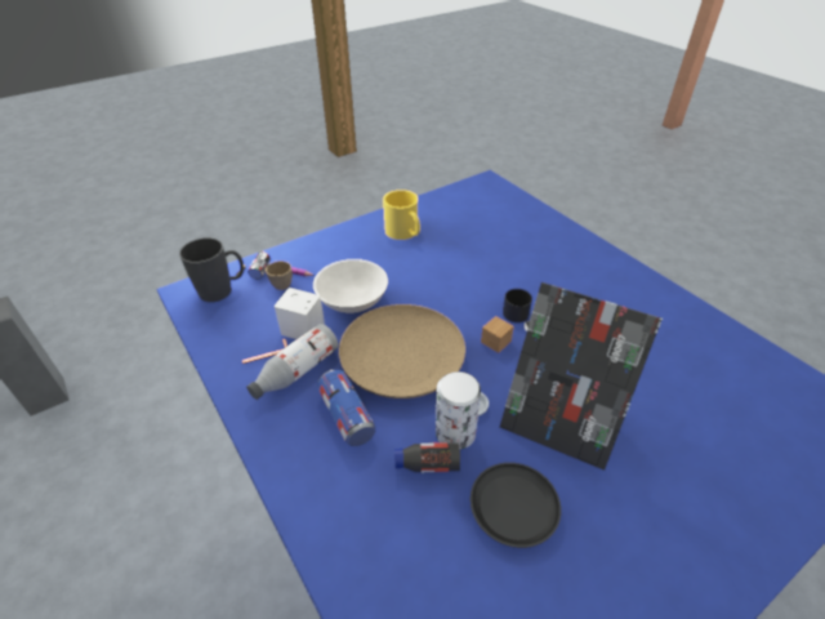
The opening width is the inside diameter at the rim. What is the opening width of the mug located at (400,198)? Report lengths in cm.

Roughly 7.5 cm

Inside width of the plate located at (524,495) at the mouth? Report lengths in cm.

Roughly 12.5 cm

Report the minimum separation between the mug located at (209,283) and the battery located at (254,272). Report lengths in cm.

Roughly 2.1 cm

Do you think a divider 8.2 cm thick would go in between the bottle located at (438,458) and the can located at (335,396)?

Nope

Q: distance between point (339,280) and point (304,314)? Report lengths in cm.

Roughly 18.6 cm

